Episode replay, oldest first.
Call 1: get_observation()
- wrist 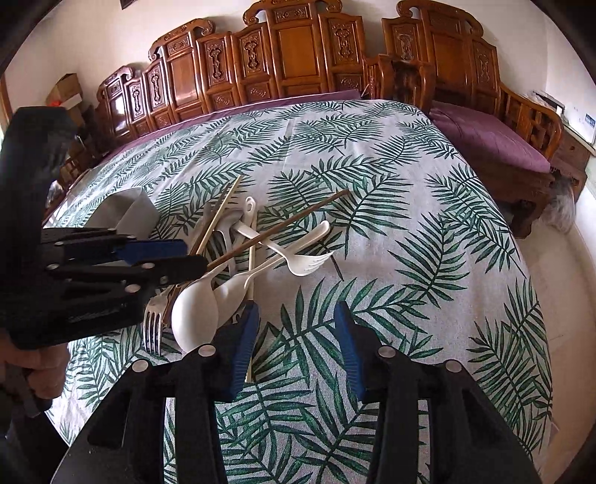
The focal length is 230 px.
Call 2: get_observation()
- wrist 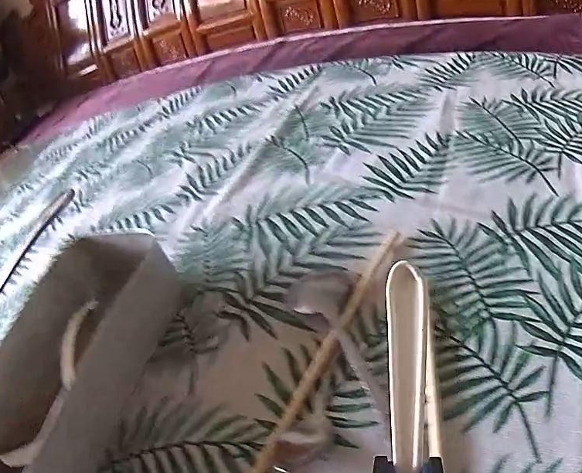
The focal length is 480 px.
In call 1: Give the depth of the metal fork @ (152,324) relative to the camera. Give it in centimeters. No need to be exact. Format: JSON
{"estimate_cm": 17}
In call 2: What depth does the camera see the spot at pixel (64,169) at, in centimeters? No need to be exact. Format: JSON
{"estimate_cm": 73}
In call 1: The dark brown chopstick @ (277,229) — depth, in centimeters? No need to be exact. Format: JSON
{"estimate_cm": 23}
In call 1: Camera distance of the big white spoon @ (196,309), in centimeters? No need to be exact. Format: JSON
{"estimate_cm": 17}
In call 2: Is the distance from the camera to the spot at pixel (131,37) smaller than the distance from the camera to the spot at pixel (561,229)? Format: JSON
{"estimate": false}
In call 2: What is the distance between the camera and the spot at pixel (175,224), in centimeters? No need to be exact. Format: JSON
{"estimate_cm": 45}
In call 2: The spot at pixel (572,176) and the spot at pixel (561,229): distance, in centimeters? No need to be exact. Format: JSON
{"estimate_cm": 7}
